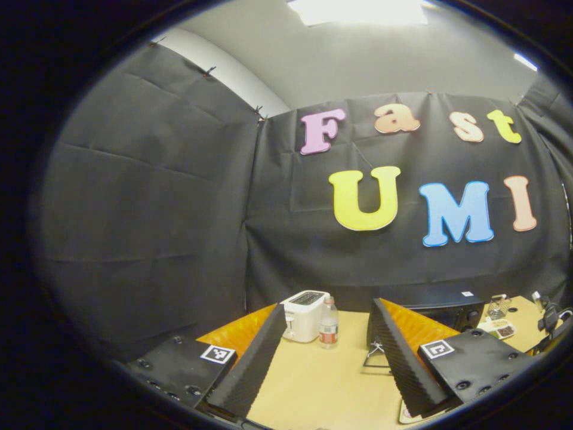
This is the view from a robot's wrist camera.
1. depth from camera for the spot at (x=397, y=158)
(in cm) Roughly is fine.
81
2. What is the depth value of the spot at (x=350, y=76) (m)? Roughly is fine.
1.85
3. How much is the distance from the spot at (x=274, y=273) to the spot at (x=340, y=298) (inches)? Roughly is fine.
16
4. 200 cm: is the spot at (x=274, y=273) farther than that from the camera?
nope
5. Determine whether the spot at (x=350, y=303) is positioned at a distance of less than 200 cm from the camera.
yep
